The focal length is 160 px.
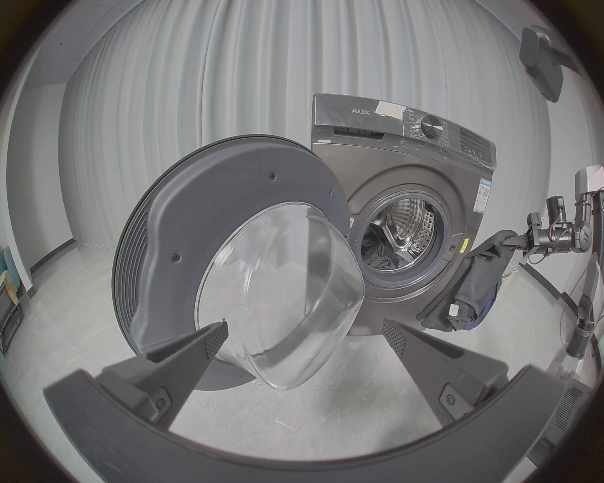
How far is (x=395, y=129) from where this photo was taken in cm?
30.3

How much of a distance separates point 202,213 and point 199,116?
3.071 ft

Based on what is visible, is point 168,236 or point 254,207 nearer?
point 168,236

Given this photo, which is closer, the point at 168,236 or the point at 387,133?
the point at 168,236

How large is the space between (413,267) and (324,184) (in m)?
0.507

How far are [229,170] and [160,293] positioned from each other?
0.126 m

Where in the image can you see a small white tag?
(451, 309)

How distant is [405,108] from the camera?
0.285 meters

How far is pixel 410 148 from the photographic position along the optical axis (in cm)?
32.2

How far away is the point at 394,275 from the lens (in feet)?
1.819

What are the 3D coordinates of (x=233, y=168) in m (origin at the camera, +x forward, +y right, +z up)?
(0.137, -0.063, 0.067)

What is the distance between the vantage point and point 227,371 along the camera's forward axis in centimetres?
19.9

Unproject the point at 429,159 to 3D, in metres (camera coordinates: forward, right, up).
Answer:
(0.325, 0.326, 0.208)

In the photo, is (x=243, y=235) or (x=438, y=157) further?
(x=438, y=157)

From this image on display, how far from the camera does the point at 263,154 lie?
15.6cm

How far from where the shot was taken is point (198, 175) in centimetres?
11.5

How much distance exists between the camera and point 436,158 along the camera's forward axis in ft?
1.049

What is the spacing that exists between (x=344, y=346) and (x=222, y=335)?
685 millimetres
